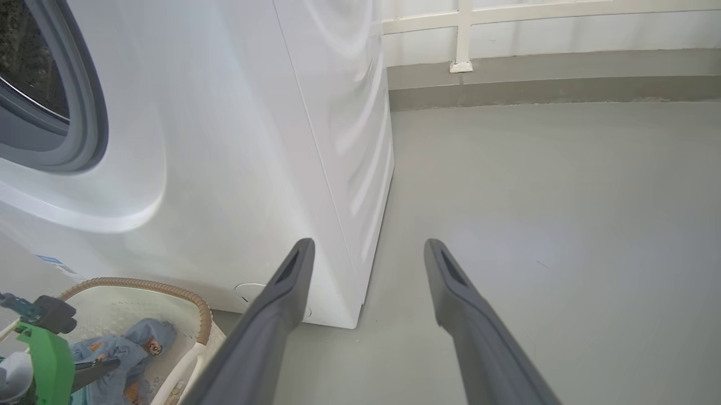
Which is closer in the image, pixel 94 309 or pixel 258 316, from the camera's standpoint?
pixel 258 316

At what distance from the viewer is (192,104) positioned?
0.167m

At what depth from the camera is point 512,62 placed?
801mm

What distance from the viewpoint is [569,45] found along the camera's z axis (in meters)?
0.777

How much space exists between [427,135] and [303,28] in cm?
55.7

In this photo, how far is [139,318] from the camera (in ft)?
1.336

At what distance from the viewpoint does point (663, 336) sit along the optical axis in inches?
12.22

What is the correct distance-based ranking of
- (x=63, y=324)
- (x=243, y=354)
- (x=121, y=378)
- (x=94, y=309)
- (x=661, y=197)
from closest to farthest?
(x=243, y=354)
(x=63, y=324)
(x=121, y=378)
(x=94, y=309)
(x=661, y=197)

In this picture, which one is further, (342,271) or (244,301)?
(244,301)

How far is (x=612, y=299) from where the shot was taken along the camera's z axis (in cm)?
35.4

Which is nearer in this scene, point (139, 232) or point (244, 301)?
point (139, 232)

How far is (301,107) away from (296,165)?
43 mm

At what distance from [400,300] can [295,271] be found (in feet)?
1.200

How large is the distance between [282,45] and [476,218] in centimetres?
43.2

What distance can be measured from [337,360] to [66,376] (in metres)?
0.276

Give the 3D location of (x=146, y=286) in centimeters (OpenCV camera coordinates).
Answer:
(-27.6, 10.9, 34.8)

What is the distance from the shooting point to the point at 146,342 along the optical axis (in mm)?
359

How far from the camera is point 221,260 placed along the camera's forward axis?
30.0cm

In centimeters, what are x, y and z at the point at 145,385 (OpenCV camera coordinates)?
(-29.0, 24.8, 35.7)

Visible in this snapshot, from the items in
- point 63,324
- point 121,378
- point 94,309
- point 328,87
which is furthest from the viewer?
point 94,309

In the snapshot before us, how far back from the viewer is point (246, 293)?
35.3 cm

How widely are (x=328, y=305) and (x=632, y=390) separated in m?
0.350

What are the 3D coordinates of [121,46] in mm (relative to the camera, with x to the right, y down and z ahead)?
(-150, -99, 166)
